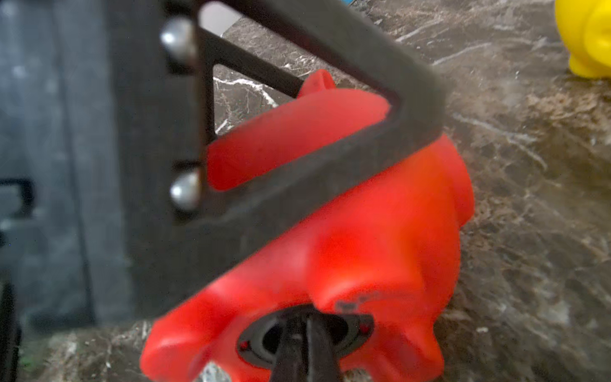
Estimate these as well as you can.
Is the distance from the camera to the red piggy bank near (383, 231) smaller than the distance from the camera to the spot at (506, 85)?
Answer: Yes
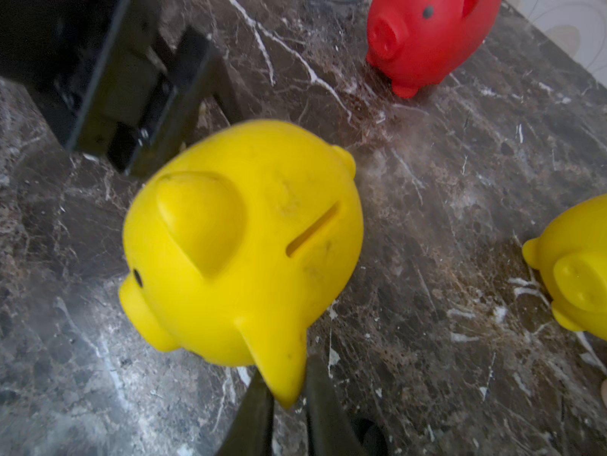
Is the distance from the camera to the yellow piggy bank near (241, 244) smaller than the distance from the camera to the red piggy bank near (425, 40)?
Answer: Yes
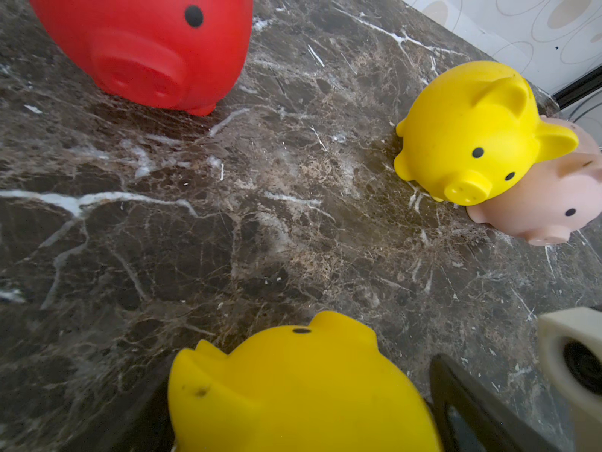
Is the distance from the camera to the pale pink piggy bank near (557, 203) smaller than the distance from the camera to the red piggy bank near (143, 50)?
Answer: No
